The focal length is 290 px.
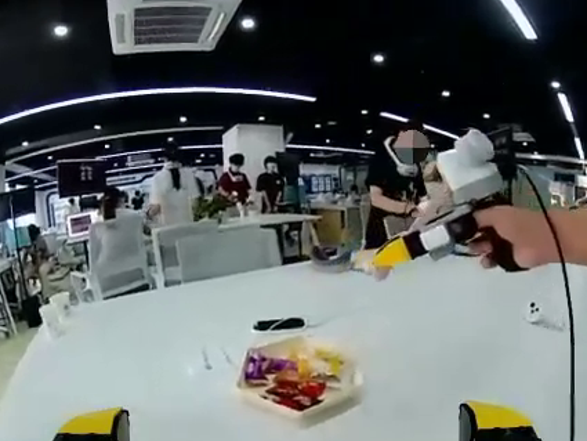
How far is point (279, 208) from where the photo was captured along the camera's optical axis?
4350mm

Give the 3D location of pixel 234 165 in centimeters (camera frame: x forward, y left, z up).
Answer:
(435.7, 89.4, 86.0)

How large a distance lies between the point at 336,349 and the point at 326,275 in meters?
0.56

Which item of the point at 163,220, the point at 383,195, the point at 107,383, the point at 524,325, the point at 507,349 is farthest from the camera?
the point at 163,220

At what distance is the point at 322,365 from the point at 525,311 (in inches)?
25.47

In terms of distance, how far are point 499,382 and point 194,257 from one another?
1089 millimetres

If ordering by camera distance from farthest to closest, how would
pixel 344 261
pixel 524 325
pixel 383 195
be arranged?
pixel 383 195 → pixel 344 261 → pixel 524 325

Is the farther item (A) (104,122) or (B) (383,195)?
(A) (104,122)

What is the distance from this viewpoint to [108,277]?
1.76 m

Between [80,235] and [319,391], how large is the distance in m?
2.82

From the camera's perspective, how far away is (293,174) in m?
4.45

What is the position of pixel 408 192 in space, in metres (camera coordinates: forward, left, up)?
(1.712, -0.704, 0.190)

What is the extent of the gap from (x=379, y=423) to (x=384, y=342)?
247mm

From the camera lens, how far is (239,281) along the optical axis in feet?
3.43

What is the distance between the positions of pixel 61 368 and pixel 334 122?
20.231 ft

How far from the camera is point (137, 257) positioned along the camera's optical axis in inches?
77.67

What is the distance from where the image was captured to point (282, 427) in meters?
0.33

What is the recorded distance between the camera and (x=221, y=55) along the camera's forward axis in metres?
3.31

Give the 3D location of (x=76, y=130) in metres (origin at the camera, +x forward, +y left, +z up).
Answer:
(4.173, 3.963, 1.893)

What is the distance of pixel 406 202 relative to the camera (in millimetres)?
1670

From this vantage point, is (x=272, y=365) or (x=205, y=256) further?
(x=205, y=256)

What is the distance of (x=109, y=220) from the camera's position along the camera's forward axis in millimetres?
1862

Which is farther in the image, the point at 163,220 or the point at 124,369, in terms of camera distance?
the point at 163,220
